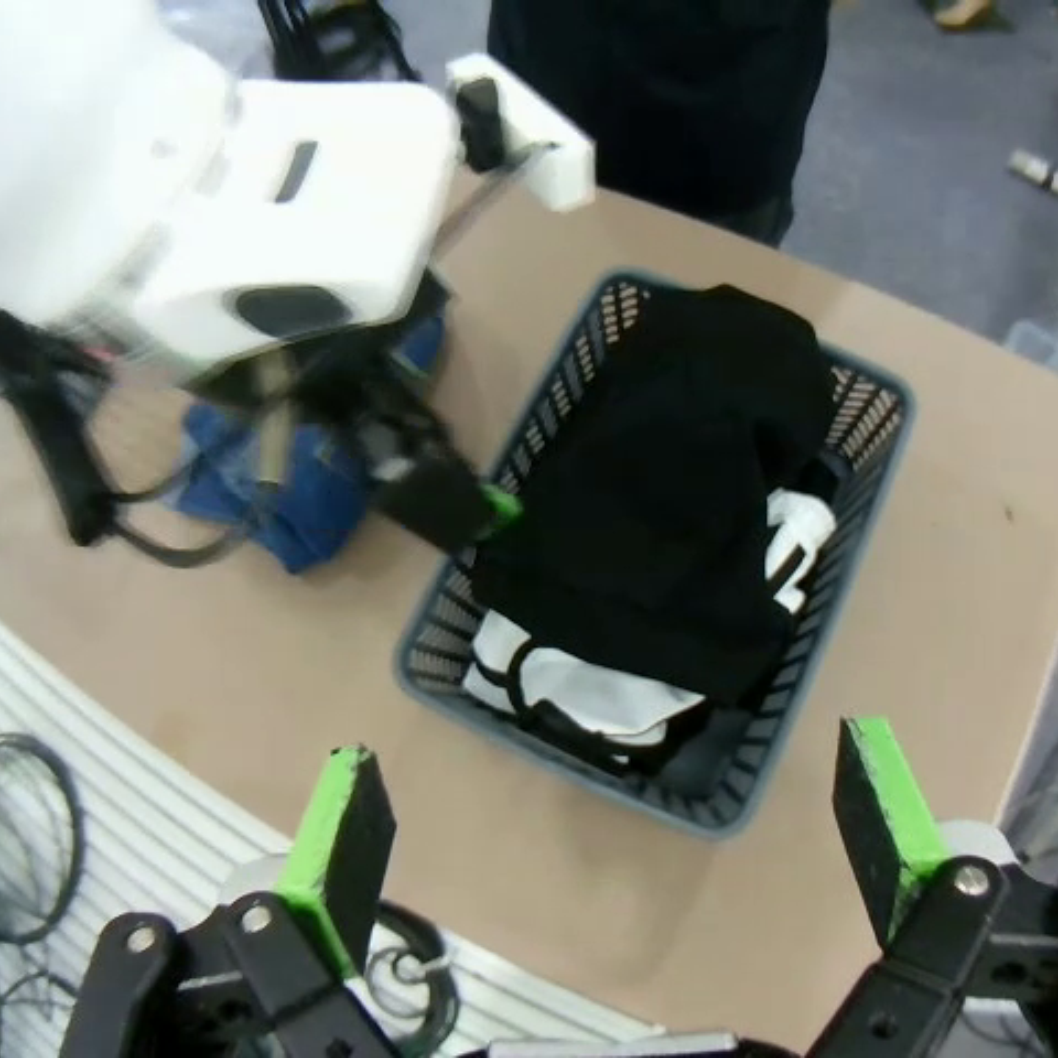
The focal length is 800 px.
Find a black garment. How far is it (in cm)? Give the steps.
Location: (631, 563)
Edges: (590, 660), (813, 328)
Size in the image = √((813 − 590)² + (660 − 328)²) = 400 px
True size ≈ 22.1 cm
Distance from the camera = focal length × true size ÷ size in the image = 800 × 22.1 ÷ 400 = 44.2 cm
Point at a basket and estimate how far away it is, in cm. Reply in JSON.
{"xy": [748, 770], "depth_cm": 46.9}
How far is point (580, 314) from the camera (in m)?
0.492
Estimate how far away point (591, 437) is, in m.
0.431
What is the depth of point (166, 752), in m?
0.546
